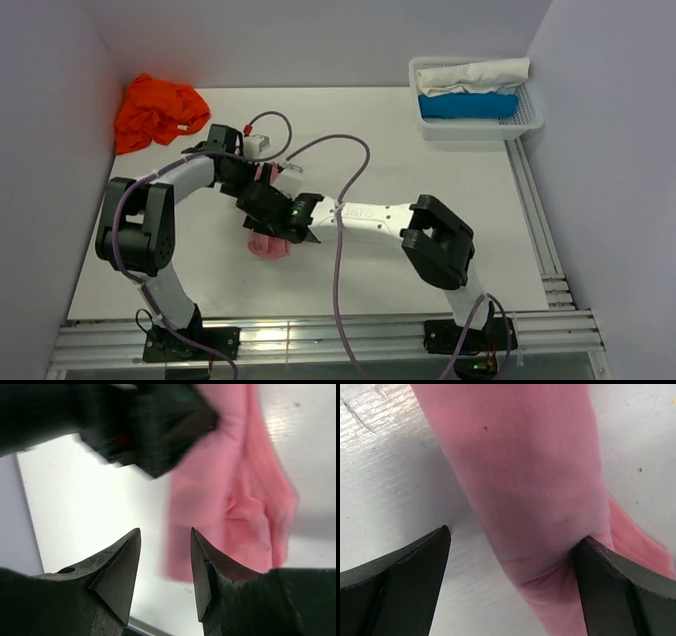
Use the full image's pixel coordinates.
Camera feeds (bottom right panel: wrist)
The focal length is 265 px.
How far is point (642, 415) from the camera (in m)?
0.152
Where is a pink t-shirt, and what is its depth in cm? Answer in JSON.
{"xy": [521, 462], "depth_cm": 12.3}
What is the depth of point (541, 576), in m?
0.146
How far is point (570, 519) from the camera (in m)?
0.139
